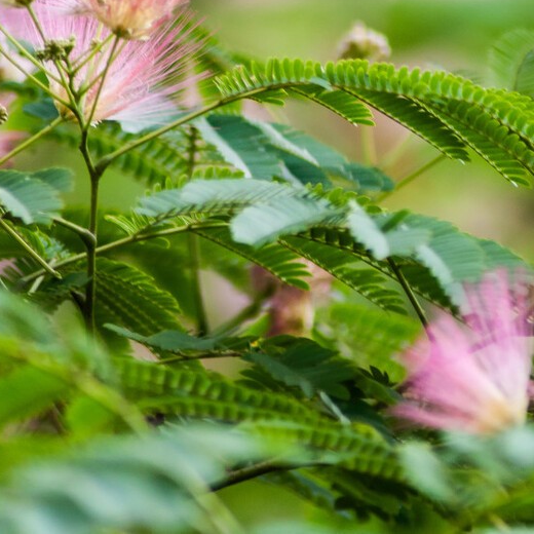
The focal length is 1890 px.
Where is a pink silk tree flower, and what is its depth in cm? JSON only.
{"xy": [118, 64], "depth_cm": 41.6}
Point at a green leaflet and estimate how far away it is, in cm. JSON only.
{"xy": [463, 129], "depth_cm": 41.5}
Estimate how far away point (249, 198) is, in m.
0.380
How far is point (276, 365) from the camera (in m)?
0.384
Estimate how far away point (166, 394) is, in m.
0.362
